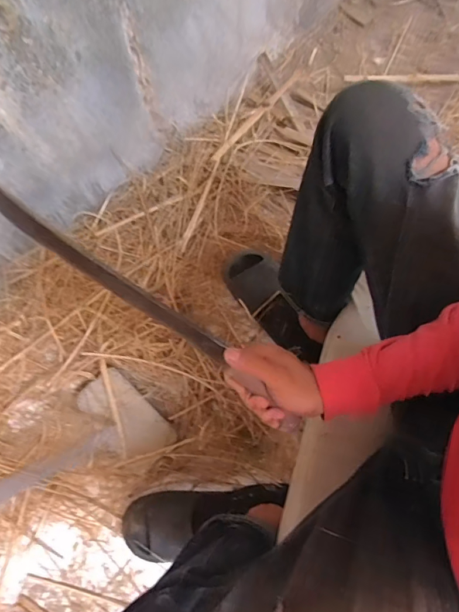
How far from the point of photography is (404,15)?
3.711 ft

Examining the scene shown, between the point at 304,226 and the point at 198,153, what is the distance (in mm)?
518

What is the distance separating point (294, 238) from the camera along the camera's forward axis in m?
0.597

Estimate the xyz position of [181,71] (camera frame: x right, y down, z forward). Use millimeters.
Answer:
(-104, -509, 895)

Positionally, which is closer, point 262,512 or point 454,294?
point 454,294

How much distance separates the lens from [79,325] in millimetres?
890

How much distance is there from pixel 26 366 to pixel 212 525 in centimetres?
54.4

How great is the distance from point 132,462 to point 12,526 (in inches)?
10.81

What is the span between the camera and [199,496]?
29.73 inches

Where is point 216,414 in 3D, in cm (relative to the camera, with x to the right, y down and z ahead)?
(-2.7, 22.5, 83.3)

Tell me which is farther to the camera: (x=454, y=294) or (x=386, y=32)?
(x=386, y=32)

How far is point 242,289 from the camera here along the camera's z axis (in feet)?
2.815

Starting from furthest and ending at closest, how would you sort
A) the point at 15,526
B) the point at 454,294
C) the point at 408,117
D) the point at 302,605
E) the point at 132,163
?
1. the point at 132,163
2. the point at 15,526
3. the point at 454,294
4. the point at 408,117
5. the point at 302,605

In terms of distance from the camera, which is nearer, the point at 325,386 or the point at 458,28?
the point at 325,386

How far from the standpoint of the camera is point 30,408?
88.1 centimetres

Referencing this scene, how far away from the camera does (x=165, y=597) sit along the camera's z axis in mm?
381

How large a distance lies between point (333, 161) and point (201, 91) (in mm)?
621

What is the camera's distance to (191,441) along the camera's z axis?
2.645ft

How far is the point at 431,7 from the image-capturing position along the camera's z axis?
1.149 meters

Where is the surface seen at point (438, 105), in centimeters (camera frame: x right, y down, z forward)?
(54.0, -51.6, 104.7)

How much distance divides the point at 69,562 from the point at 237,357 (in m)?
0.660

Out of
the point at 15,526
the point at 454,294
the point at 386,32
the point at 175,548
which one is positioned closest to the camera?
the point at 454,294

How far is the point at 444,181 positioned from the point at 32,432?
0.876 meters
